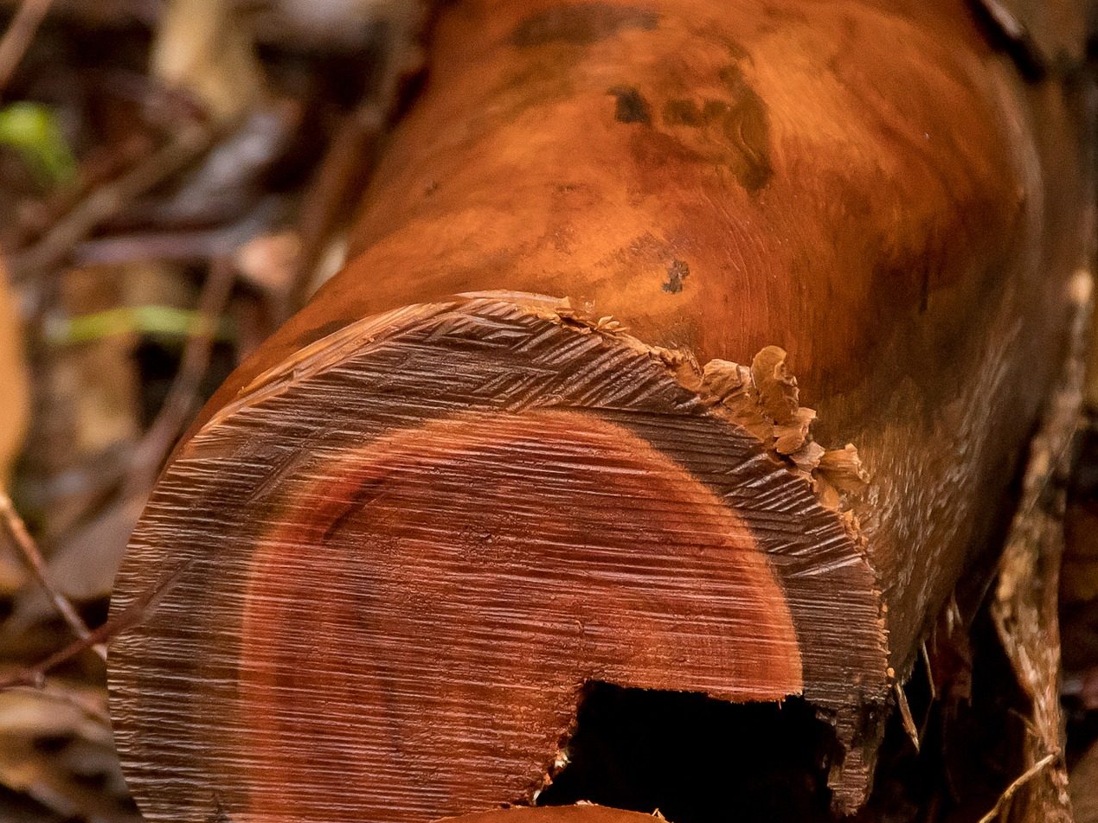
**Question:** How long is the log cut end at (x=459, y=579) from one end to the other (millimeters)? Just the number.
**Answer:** 99

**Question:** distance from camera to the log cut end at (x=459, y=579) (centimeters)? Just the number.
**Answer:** 30.5

